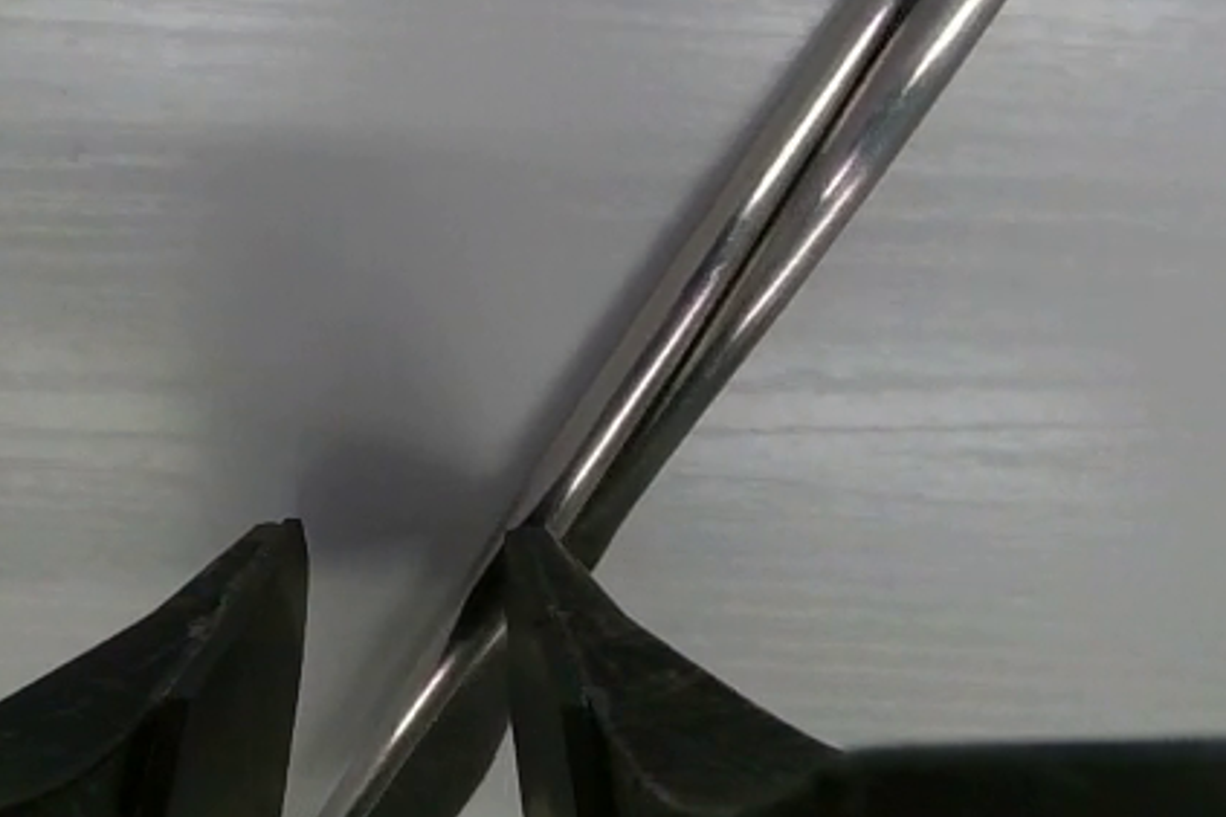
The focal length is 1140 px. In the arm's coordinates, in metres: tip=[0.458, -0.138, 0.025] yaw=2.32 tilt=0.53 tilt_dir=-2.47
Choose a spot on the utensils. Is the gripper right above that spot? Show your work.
Utensils: pixel (786, 178)
Where the gripper would land: (400, 522)
Offset right in the picture ≈ 0.049 m
Offset up in the picture ≈ 0.046 m
Picture right, in the arm's axes = (cos(yaw), sin(yaw)) = (cos(2.32), sin(2.32)) = (-0.681, 0.732)
Picture up, in the arm's axes = (-sin(yaw), cos(yaw)) = (-0.732, -0.681)
Move = offset right × picture right + offset up × picture up = 0.049 × (-0.681, 0.732) + 0.046 × (-0.732, -0.681) = (-0.067, 0.005) m
Goal = tip + move = (0.458, -0.138) + (-0.067, 0.005) = (0.391, -0.133) m
Length of the move = √((-0.067)² + 0.005²) = 0.067 m
Lined up (within 0.02 m)? 0.067 ≥ 0.02, so no
